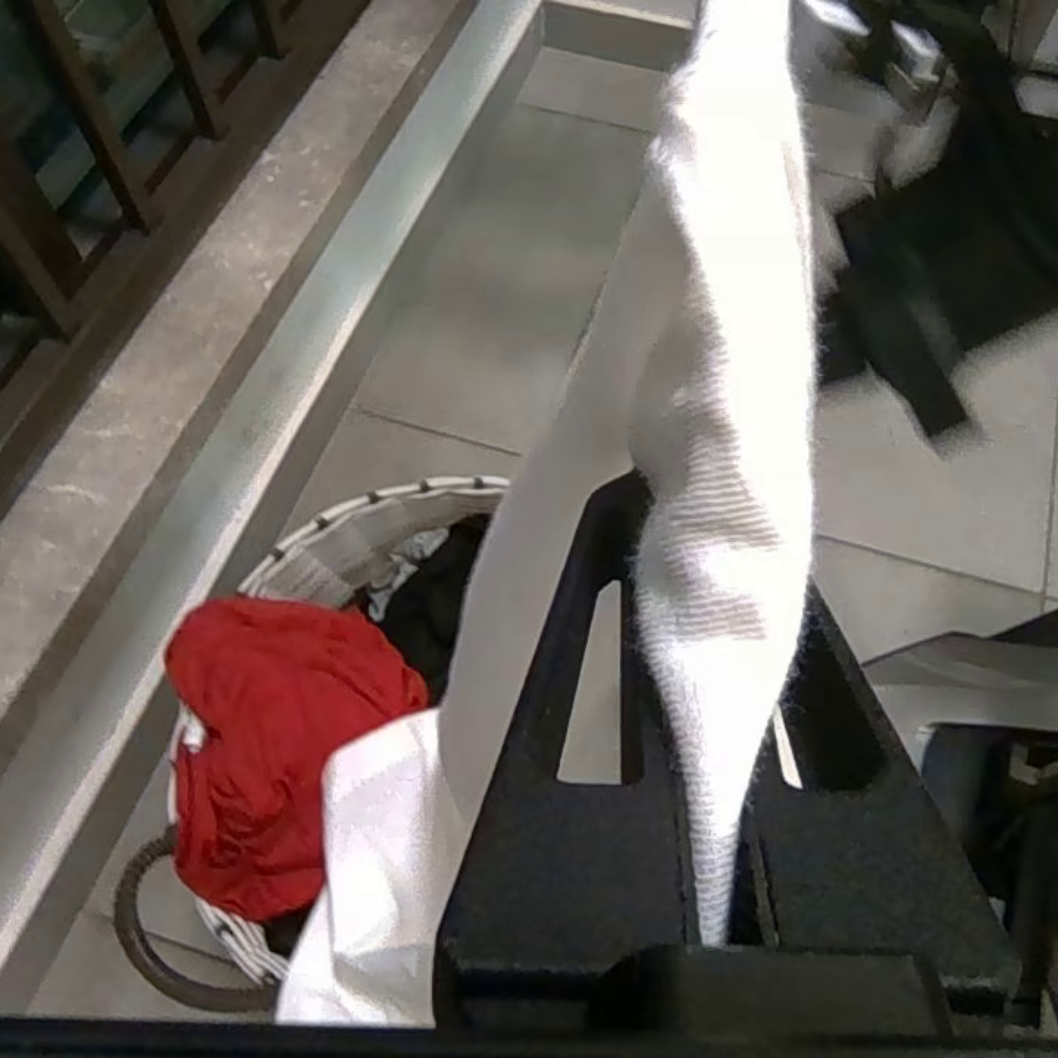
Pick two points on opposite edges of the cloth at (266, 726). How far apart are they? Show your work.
True size: about 19.4 cm
Opposite edges: (181, 878), (333, 609)
Size in the image = sqrt((333 - 181)^2 + (878 - 609)^2) = 309 px
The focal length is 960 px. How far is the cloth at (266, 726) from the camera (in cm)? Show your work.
Depth = focal length * true size / size in the image = 960 * 19.4 / 309 = 60.3 cm
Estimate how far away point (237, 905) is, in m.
0.613
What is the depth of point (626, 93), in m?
1.423
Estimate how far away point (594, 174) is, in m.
1.331
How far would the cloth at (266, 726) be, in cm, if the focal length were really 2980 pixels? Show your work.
Depth = focal length * true size / size in the image = 2980 * 19.4 / 309 = 187.1 cm
